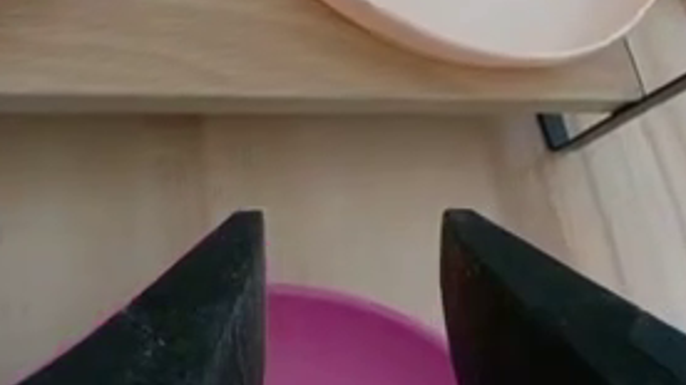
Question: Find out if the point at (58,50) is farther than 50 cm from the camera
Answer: No

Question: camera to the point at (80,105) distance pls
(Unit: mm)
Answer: 201 mm

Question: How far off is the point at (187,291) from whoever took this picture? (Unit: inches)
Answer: 3.1 in

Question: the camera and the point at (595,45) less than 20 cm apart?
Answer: No

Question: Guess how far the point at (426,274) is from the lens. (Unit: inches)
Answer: 10.9 in

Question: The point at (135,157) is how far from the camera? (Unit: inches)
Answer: 9.6 in

